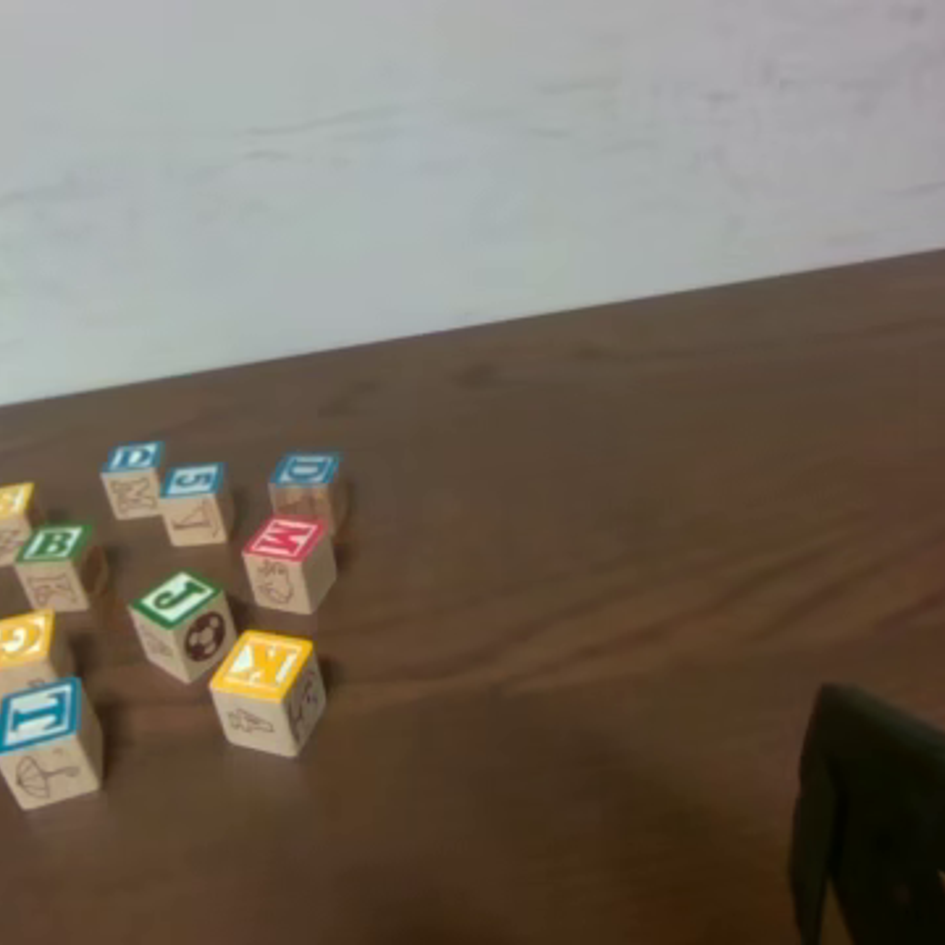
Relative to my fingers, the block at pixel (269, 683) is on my left.
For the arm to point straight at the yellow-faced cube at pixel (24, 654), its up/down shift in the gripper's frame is 133 mm down.
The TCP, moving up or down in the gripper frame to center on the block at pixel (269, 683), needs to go 123 mm down.
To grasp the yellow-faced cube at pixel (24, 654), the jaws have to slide left.
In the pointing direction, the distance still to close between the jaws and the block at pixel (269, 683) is 170 mm.
